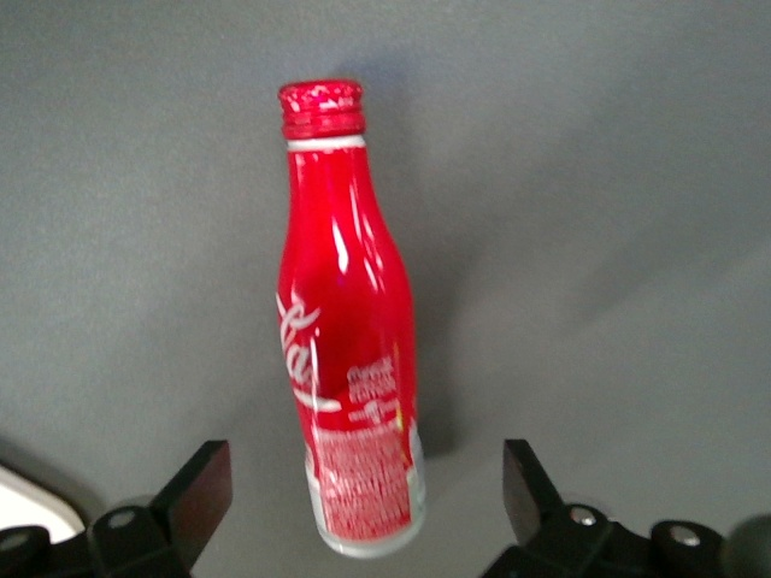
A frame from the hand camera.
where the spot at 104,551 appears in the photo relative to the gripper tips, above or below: Below.
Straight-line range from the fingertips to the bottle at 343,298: 0.051 meters.
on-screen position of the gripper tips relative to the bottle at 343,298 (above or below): Below.
